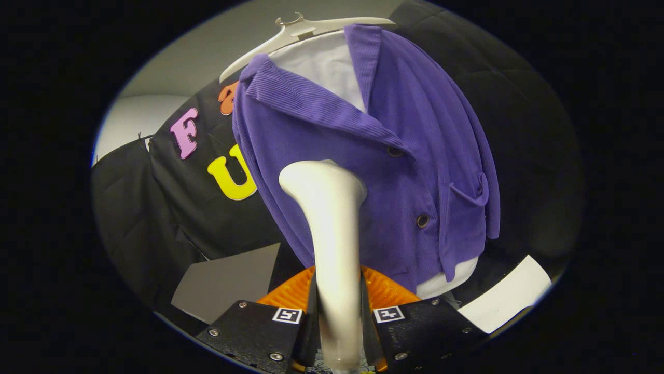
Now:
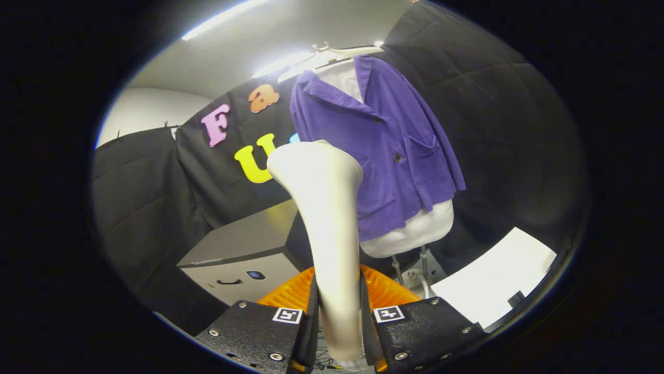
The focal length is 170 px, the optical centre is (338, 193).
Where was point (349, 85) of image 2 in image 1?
[337, 75]
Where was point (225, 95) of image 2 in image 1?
[194, 97]
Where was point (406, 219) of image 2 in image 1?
[420, 283]
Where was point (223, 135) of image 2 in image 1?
[193, 145]
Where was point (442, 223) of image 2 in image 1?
[459, 279]
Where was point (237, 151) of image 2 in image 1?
[210, 164]
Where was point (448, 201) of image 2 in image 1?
[474, 258]
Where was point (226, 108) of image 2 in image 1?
[194, 112]
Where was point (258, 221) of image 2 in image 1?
[231, 276]
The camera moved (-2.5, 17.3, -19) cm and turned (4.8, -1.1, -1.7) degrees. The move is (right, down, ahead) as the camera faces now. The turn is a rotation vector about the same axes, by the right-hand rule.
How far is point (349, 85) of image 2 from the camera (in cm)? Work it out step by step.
In image 1: (337, 75)
Lens distortion: too large to triangulate
Estimated depth ≈ 38.3 cm
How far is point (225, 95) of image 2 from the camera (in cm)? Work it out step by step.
In image 1: (194, 97)
Lens distortion: too large to triangulate
Estimated depth ≈ 82.6 cm
